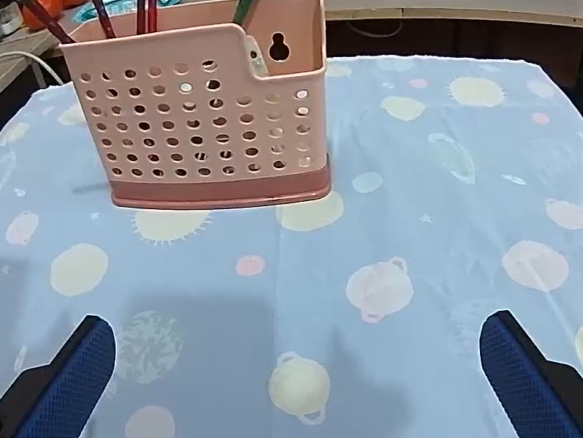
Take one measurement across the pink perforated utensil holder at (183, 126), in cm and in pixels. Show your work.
Real size ≈ 15.9 cm
Edge pixels: (191, 3), (207, 207)
Size in pixels = √((207 − 191)² + (207 − 3)²) = 205 px
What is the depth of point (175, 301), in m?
0.284
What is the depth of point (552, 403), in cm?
6.7
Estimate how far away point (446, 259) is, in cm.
29.1
